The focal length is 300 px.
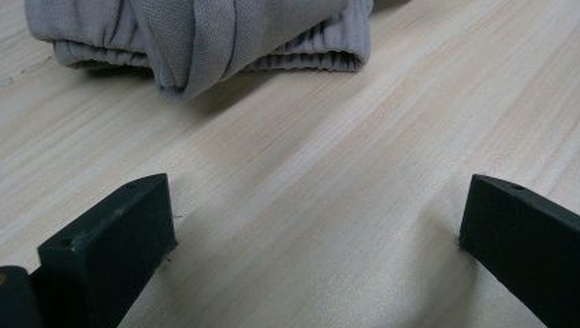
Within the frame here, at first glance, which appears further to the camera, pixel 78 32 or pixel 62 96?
pixel 62 96

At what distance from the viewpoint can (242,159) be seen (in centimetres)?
11.1

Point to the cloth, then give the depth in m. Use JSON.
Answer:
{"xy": [205, 34], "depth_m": 0.077}

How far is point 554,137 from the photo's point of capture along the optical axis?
0.115 m

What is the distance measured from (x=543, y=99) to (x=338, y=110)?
8.7 centimetres

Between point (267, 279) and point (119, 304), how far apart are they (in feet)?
0.137

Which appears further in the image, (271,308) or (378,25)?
(378,25)

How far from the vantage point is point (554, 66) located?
132 millimetres

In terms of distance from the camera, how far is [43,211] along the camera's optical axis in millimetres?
102

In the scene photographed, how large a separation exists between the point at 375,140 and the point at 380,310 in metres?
0.060

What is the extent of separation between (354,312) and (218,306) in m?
0.041

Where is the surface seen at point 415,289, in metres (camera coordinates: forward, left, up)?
(0.091, -0.038, -0.038)

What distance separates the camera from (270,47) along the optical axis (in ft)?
0.332

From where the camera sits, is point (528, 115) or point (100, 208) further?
point (528, 115)

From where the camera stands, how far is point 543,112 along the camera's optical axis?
12.0cm

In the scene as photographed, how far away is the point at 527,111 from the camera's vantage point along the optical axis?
0.121 meters

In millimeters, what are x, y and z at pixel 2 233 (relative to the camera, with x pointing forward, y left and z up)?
(98, 96, -23)

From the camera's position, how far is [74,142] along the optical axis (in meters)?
0.114
